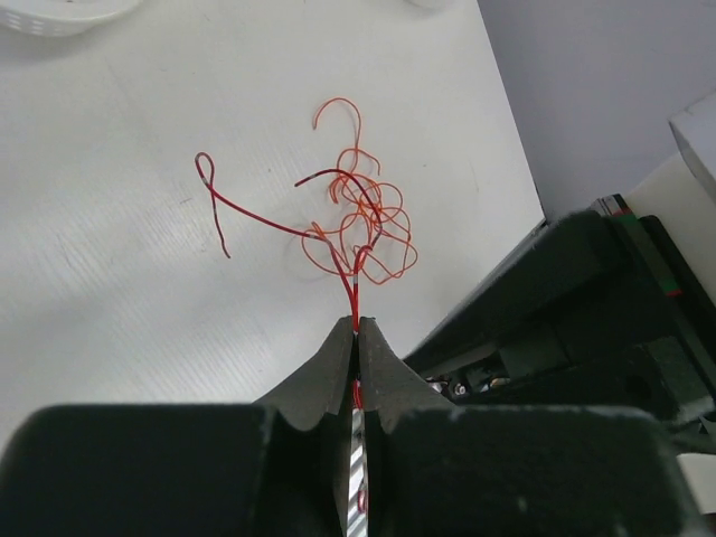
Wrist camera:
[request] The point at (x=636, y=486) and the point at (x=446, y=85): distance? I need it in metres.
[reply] 0.613
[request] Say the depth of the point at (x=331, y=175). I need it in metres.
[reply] 0.459
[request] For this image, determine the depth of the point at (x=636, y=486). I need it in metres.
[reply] 0.028
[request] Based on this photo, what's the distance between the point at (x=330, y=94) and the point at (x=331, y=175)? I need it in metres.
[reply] 0.086
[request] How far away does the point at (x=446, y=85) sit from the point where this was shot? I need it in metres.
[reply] 0.566
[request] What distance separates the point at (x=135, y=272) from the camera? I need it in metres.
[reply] 0.350
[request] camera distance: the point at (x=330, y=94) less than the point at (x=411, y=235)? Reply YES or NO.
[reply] YES
